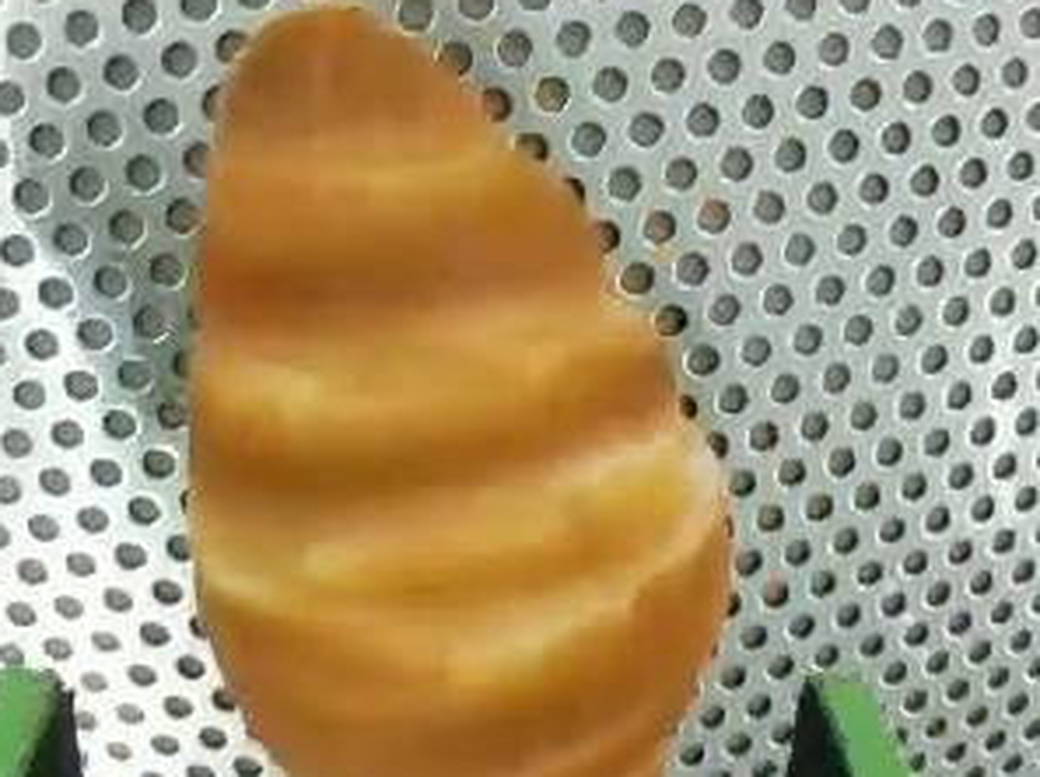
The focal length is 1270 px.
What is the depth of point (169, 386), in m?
0.18
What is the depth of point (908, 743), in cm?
20.6
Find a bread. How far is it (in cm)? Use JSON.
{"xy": [456, 495], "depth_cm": 13.8}
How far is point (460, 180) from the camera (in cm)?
14.2
